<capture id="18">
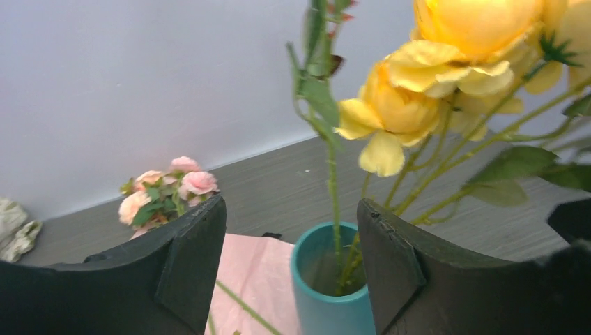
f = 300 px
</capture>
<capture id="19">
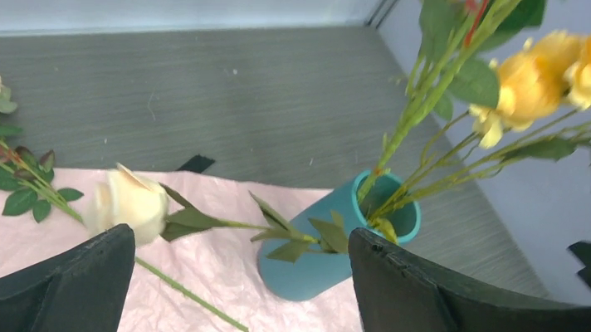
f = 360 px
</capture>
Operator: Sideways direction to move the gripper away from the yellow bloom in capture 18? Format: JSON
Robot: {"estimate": "left"}
